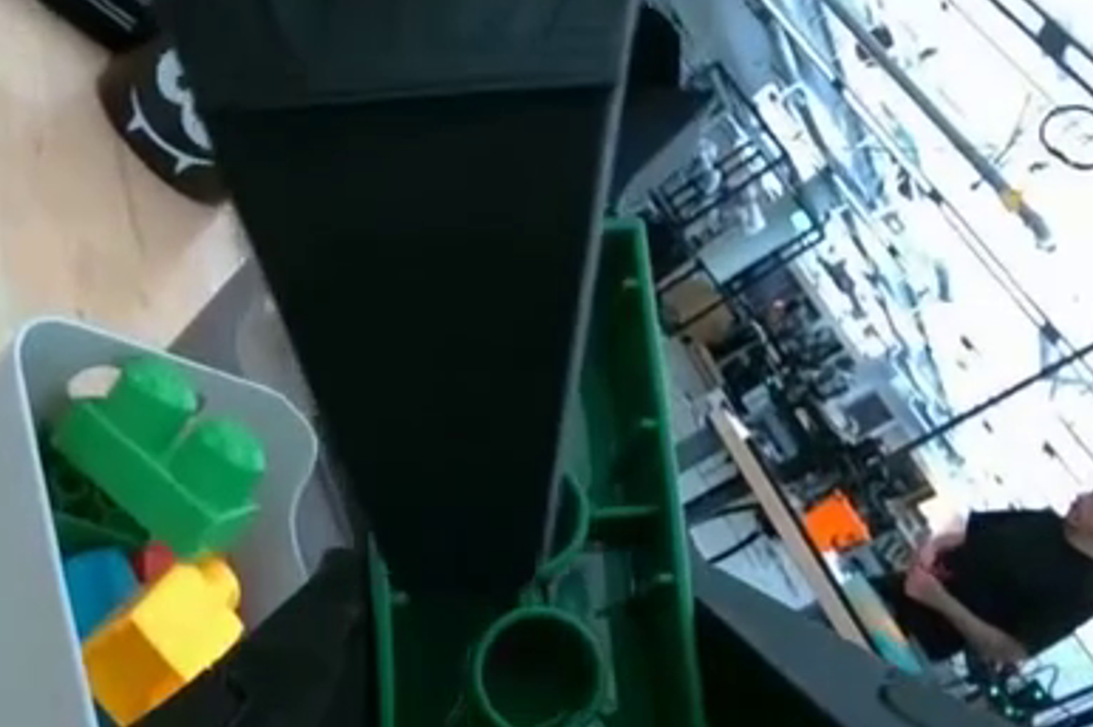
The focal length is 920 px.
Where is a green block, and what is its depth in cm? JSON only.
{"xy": [174, 459], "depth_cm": 29.7}
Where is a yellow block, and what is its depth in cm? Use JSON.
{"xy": [154, 643], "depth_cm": 26.0}
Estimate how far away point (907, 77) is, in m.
4.384
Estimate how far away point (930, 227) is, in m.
4.372
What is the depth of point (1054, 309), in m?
4.002
